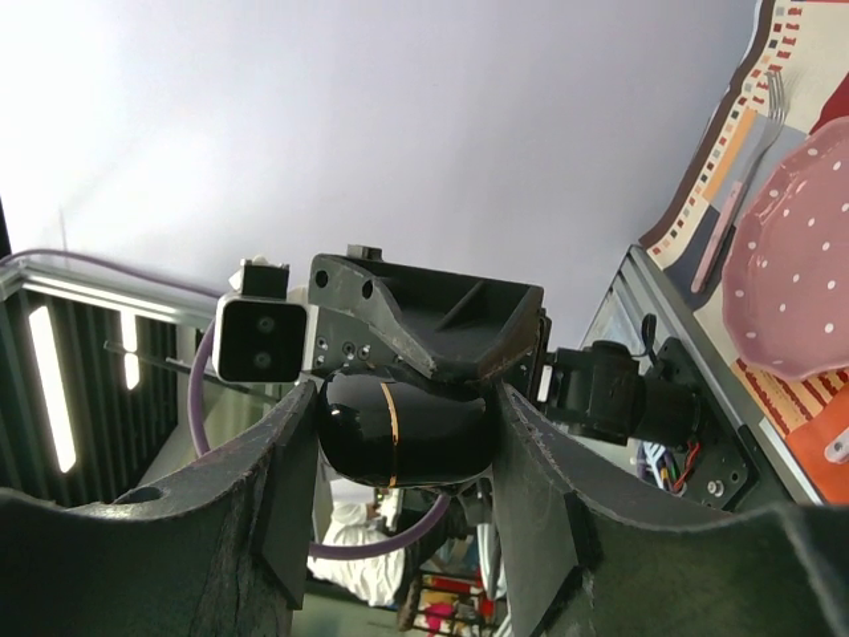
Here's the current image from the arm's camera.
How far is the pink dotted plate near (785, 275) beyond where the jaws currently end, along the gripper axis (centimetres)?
21.5 centimetres along the approach axis.
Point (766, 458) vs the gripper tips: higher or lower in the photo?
In the photo, point (766, 458) appears lower than the gripper tips.
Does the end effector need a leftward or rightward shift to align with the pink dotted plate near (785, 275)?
It's right for the pink dotted plate near (785, 275).
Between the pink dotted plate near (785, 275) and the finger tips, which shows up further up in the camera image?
The pink dotted plate near (785, 275) is further up in the camera image.
